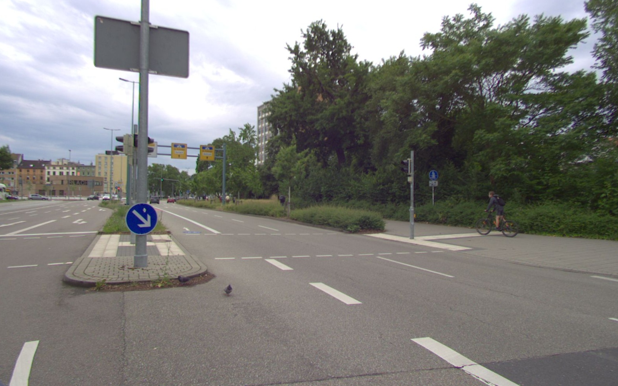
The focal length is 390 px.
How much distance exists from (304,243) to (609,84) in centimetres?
1809

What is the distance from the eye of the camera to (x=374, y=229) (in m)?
18.8

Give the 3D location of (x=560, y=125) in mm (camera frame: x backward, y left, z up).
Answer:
(-18458, -11652, 3066)

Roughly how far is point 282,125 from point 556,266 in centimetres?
2831

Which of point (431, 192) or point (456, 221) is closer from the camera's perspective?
point (456, 221)

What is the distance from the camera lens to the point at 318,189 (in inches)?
1455

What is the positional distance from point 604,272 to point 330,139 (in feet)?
102

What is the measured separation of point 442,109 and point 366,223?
13774mm

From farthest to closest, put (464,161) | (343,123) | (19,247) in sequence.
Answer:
(343,123) → (464,161) → (19,247)

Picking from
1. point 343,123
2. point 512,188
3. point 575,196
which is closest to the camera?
point 575,196

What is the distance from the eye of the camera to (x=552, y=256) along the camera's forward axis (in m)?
11.8

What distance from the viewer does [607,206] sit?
52.7 feet

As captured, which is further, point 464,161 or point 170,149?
point 170,149

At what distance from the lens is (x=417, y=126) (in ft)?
89.9

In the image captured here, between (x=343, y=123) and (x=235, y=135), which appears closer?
(x=343, y=123)

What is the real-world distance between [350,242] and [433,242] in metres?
3.09

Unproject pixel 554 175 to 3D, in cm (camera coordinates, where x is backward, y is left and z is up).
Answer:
(-1851, -1137, 79)

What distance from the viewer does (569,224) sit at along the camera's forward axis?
16380 millimetres

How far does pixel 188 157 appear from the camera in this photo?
4499 centimetres

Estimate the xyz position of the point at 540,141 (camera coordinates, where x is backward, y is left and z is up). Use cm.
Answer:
(-1889, -1099, 240)

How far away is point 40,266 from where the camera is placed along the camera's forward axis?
7763mm

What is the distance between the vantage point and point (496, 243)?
14696mm

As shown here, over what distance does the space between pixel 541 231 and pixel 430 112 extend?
11364 mm
